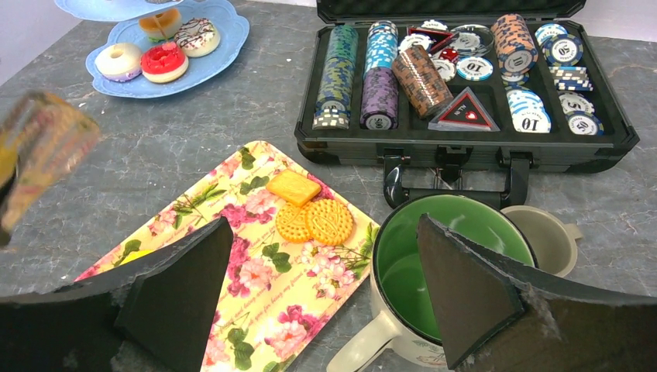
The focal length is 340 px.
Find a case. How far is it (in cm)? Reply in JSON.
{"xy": [516, 153], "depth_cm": 32.4}
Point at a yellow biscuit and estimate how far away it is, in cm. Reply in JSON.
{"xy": [290, 185], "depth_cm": 36.2}
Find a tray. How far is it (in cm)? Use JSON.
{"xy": [276, 308], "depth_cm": 30.7}
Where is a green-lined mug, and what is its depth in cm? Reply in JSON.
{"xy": [402, 329], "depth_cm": 20.0}
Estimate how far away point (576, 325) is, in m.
0.054
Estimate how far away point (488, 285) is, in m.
0.083
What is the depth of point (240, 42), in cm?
52.8
